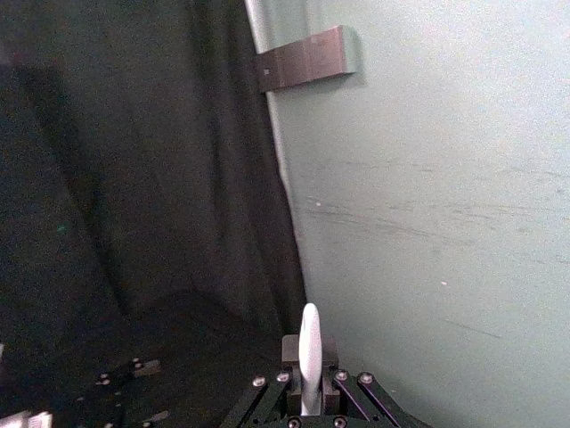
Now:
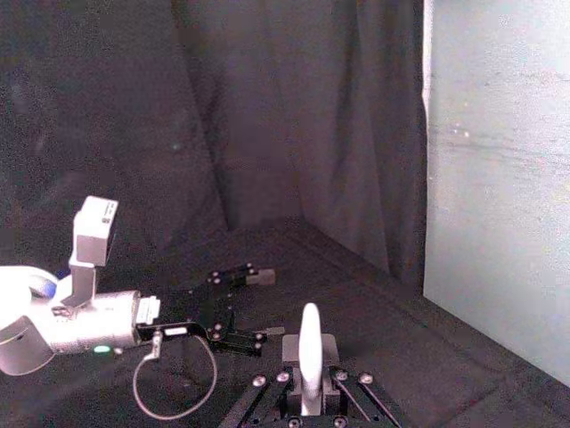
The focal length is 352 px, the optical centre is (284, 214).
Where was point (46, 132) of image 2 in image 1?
out of view
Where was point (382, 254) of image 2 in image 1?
[271, 309]
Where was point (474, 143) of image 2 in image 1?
[325, 210]
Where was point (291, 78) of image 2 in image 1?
[167, 168]
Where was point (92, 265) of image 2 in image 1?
out of view
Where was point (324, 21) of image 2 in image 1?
[190, 121]
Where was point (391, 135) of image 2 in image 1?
[262, 208]
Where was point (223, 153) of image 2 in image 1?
[108, 242]
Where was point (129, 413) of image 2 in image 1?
out of view
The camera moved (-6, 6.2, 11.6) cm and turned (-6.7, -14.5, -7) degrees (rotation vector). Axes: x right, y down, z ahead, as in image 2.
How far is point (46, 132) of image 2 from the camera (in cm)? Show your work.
In image 1: out of view, so can't triangulate
Depth ≈ 63.9 cm
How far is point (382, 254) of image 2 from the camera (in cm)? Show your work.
In image 1: (271, 309)
Lens distortion: small
With the camera's turn undone = (271, 309) rotated by (6.7, 14.5, 7) degrees = (351, 270)
Shift in x = 351 − 382 = -31 px
Pixels from centre = 351 − 284 = 67 px
Depth = (focal length × move right − pixels from centre × move ahead) / shift = (352 × (-6) − 67 × 11.6) / (-31) = (-2112 − 777.2) / (-31) = -2889.2 / (-31) = 93.2 cm
